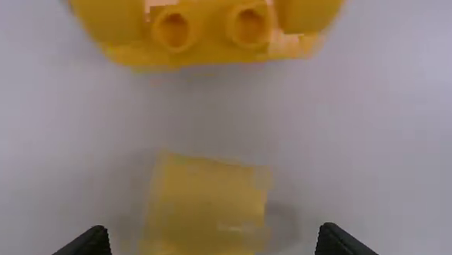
The gripper is lined up with the small yellow studded block at (206, 201) once it moves 2 mm to the left and 14 mm up.
Seen from the camera, the small yellow studded block at (206, 201) lies at a depth of 91 mm.
